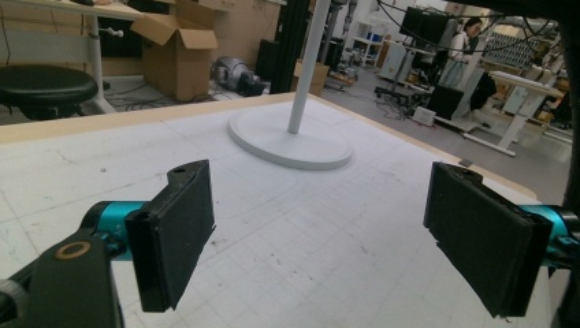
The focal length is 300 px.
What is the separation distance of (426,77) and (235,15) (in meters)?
2.476

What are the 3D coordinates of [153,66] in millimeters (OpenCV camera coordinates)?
(-1068, -767, 2316)

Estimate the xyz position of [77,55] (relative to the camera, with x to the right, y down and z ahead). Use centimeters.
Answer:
(-120.8, -61.7, 167.0)

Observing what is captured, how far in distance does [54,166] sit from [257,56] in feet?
10.758

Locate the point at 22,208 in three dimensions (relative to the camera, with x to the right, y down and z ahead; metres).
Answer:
(-0.225, 0.037, 0.247)

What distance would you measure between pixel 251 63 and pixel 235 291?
132.61 inches

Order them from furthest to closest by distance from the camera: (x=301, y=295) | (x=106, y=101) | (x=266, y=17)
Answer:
(x=266, y=17) > (x=106, y=101) > (x=301, y=295)

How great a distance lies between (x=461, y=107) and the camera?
3383 millimetres

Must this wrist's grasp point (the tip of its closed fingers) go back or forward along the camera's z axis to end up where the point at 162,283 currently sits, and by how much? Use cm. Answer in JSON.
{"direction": "back", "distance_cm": 4.6}

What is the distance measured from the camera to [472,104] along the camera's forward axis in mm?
3564

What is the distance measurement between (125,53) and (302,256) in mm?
2674

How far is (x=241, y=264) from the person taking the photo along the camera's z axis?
0.248m

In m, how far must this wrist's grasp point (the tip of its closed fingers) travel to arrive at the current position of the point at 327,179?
0.292

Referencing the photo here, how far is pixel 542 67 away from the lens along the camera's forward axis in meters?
3.082

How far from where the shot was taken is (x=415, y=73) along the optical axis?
3934 mm

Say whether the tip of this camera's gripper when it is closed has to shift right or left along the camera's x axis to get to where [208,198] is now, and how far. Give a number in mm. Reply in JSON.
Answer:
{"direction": "left", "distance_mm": 36}

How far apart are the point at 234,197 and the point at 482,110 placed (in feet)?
13.648

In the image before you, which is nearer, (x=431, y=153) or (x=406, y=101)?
(x=431, y=153)

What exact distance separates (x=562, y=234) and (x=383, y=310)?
194 millimetres

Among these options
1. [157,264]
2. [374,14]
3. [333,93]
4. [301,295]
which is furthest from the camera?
[374,14]

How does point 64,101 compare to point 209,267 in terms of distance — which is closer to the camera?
point 209,267

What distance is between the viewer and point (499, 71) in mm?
3160

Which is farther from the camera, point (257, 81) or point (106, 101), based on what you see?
point (257, 81)

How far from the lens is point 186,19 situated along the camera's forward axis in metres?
2.333

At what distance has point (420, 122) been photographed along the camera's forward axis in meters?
3.243

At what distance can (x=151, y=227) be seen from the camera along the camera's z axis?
0.064 meters

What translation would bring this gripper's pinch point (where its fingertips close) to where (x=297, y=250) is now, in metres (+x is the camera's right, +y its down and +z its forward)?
(-0.003, 0.073, 0.163)
